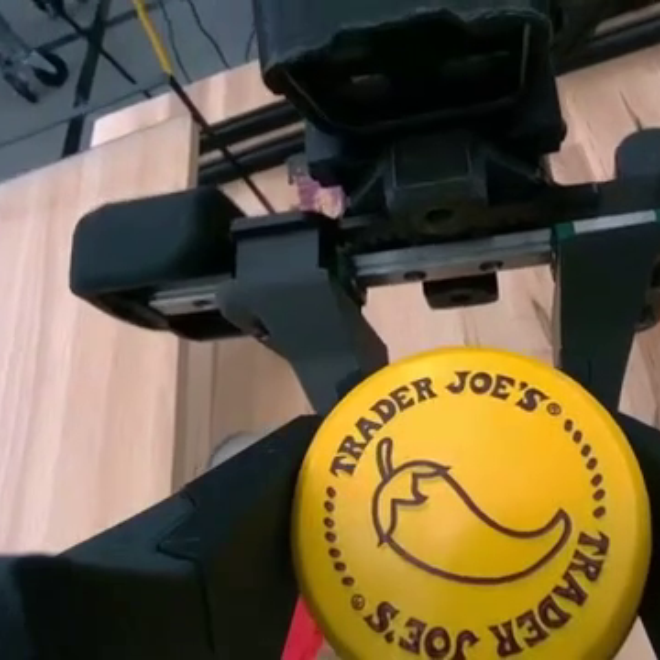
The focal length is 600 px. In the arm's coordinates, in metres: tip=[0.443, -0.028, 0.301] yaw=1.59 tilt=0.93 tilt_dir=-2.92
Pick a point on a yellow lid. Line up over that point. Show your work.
Yellow lid: pixel (472, 539)
Spot straight below the gripper: (465, 439)
Gap right in the picture ≈ 0.006 m
Gap up in the picture ≈ -0.024 m
Picture right, in the arm's axes = (cos(yaw), sin(yaw)) = (cos(1.59), sin(1.59)) = (-0.019, 1.000)
Picture up, in the arm's axes = (-sin(yaw), cos(yaw)) = (-1.000, -0.019)
Move = gap right × picture right + gap up × picture up = 0.006 × (-0.019, 1.000) + (-0.024) × (-1.000, -0.019) = (0.024, 0.006) m
Target = tip + move = (0.443, -0.028) + (0.024, 0.006) = (0.467, -0.022) m
Length of the move = √(0.024² + 0.006²) = 0.025 m
Lined up to begin with (within 0.02 m)? 0.025 ≥ 0.02, so no
